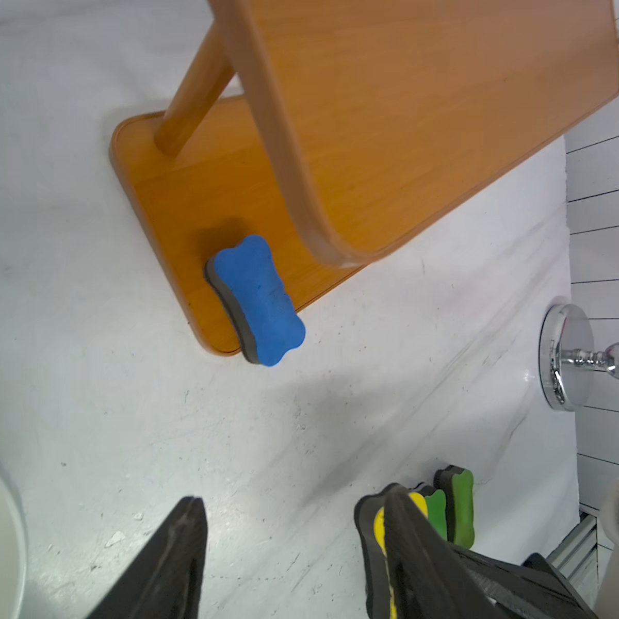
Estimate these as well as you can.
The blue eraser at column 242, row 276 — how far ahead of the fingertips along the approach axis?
125 mm
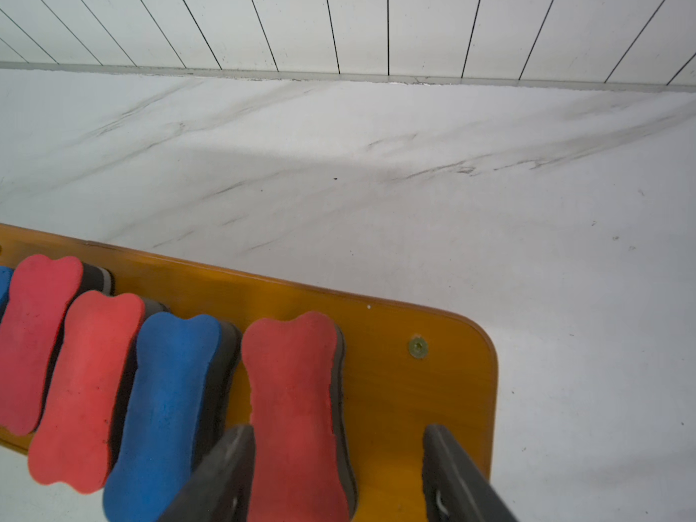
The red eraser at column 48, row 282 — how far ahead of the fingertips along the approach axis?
70 mm
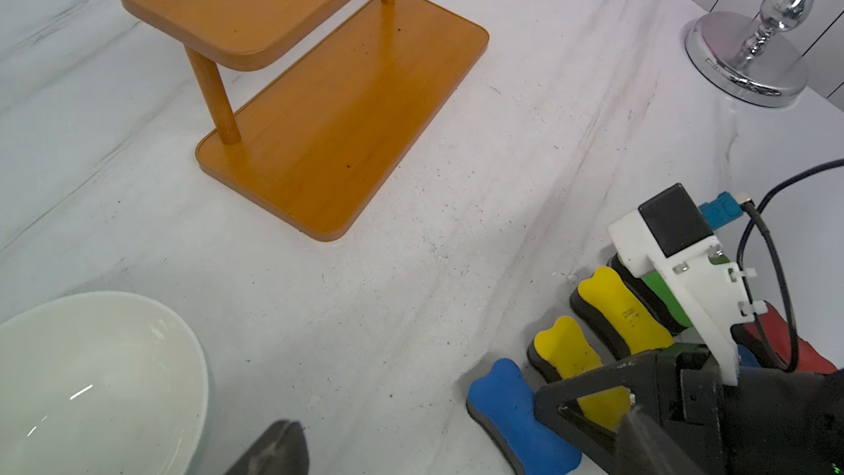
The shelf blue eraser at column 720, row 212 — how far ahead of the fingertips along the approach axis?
130 mm
